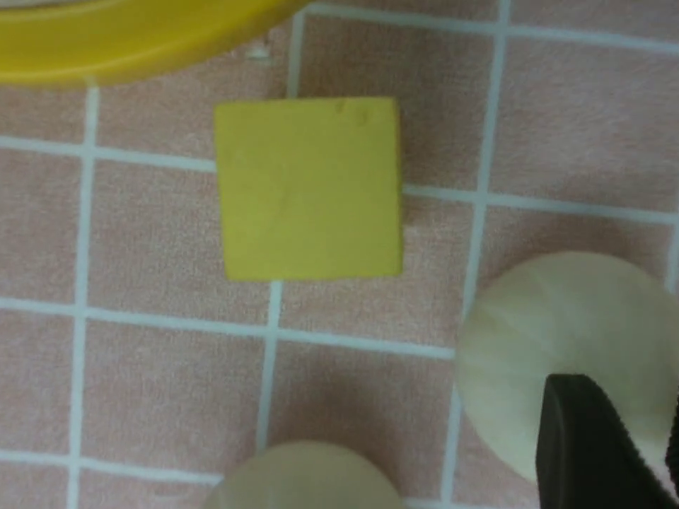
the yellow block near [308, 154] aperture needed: 3.1 cm
